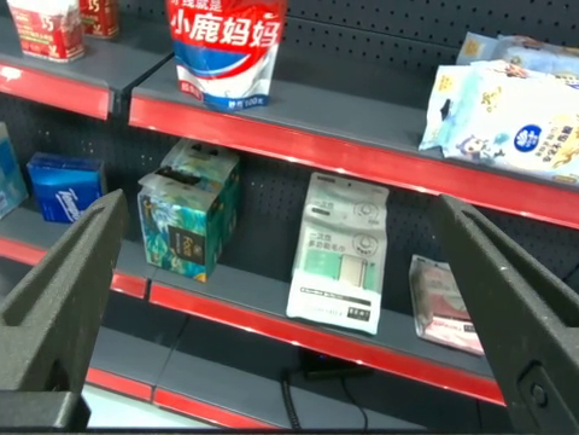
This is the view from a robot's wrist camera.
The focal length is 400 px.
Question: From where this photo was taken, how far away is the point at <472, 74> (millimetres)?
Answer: 469

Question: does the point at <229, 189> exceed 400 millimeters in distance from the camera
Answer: Yes

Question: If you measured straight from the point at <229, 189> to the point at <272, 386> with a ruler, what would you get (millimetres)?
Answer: 559

